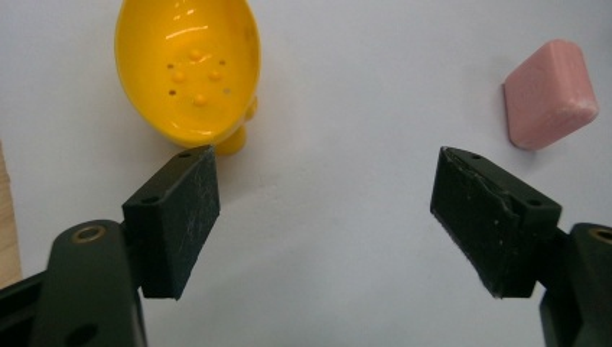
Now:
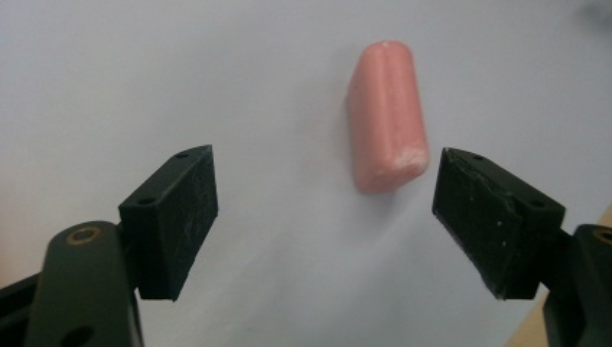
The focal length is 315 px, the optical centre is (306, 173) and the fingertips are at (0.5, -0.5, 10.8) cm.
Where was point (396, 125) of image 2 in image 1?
[575, 83]
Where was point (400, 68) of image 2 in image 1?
[576, 57]
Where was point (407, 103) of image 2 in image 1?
[582, 75]
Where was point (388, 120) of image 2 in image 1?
[570, 79]
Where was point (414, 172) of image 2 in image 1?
[587, 117]
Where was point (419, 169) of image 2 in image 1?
[591, 115]
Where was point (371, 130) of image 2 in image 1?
[554, 85]
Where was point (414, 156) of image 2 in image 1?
[590, 105]
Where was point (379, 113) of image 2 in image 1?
[562, 75]
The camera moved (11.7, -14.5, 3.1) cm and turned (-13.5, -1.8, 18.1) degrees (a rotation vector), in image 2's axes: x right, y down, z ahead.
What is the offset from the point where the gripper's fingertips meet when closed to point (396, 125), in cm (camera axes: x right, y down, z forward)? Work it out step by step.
Match in image 1: (575, 83)
Lens distortion: small
Without the rotation = (575, 83) rotated by (13.5, 1.8, -18.1) degrees = (571, -108)
Disparity in y = -108 − 125 = -233 px
Pixels from centre = -108 − 173 = -281 px
Depth = (focal length × move down − pixels from centre × move ahead) ÷ disparity = (315 × (-14.5) − (-281) × 3.1) ÷ (-233) = (-4567.5 − (-871.1)) ÷ (-233) = -3696.4 ÷ (-233) = 15.9 cm
Right of the camera = (x − centre x) × depth ÷ focal length = (396 − 306) × 15.9 ÷ 315 = 4.5 cm
Down from the camera = (y − centre y) × depth ÷ focal length = (125 − 173) × 15.9 ÷ 315 = -2.4 cm
From the fingertips = (right, down, depth) − fingertips = (4.5, -2.4, 15.9) − (0.5, -0.5, 10.8) = (4.0, -1.9, 5.1) cm
Between the fingers? no
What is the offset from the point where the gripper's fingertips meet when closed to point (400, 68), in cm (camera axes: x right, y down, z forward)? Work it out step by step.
Match in image 1: (576, 57)
Lens distortion: small
Without the rotation = (576, 57) rotated by (13.5, 1.8, -18.1) degrees = (569, -143)
Disparity in y = -143 − 68 = -211 px
Pixels from centre = -143 − 173 = -316 px
Depth = (focal length × move down − pixels from centre × move ahead) ÷ disparity = (315 × (-14.5) − (-316) × 3.1) ÷ (-211) = (-4567.5 − (-979.6)) ÷ (-211) = -3587.9 ÷ (-211) = 17.0 cm
Right of the camera = (x − centre x) × depth ÷ focal length = (400 − 306) × 17.0 ÷ 315 = 5.1 cm
Down from the camera = (y − centre y) × depth ÷ focal length = (68 − 173) × 17.0 ÷ 315 = -5.7 cm
From the fingertips = (right, down, depth) − fingertips = (5.1, -5.7, 17.0) − (0.5, -0.5, 10.8) = (4.6, -5.2, 6.2) cm
Between the fingers? no
